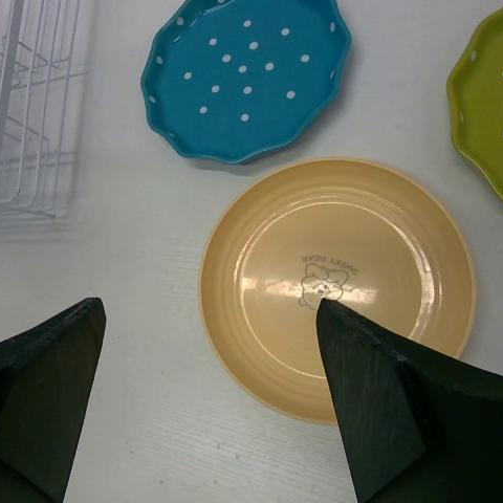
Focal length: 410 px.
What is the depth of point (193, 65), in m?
0.406
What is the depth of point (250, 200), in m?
0.344
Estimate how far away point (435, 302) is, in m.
0.291
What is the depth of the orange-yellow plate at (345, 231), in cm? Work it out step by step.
Real size ≈ 19.7 cm
Opposite edges: (213, 346), (451, 219)
Size in pixels = √((451 - 213)² + (346 - 219)²) = 270 px
Distance = focal length × real size / size in pixels = 410 × 19.7 / 270 = 29.9 cm
